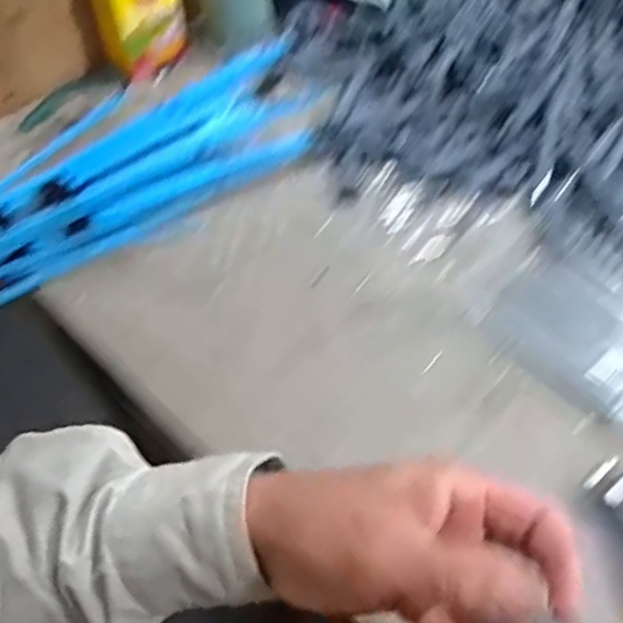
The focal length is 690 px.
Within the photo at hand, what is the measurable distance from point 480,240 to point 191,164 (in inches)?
8.67

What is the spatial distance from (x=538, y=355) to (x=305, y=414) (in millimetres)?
152

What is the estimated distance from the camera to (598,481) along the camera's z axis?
354mm

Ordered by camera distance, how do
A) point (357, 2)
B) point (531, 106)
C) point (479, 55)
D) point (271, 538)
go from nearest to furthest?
1. point (271, 538)
2. point (531, 106)
3. point (479, 55)
4. point (357, 2)

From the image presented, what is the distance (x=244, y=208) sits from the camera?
518mm

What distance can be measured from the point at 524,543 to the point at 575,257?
271mm

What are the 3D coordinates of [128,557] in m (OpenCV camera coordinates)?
(-0.071, 0.096, 0.272)

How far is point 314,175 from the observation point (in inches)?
20.86

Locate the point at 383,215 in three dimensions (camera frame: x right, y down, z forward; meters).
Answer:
(0.054, -0.071, 0.507)

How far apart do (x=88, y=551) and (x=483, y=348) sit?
0.865 ft

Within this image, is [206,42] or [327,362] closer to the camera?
[327,362]

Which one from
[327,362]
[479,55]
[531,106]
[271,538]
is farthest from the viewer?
[479,55]

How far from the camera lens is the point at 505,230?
0.485m

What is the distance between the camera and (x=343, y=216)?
51.0 centimetres

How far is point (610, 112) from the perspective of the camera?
1.642 feet

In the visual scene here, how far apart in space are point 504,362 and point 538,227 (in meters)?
0.114

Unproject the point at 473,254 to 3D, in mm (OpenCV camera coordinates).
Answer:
(115, -40, 481)

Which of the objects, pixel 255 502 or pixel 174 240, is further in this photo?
pixel 174 240

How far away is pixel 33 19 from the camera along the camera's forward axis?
0.584m

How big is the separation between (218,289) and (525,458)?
0.230 metres

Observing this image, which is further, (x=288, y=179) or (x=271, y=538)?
(x=288, y=179)

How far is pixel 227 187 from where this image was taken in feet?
1.726

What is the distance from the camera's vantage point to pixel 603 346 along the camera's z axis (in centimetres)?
42.4
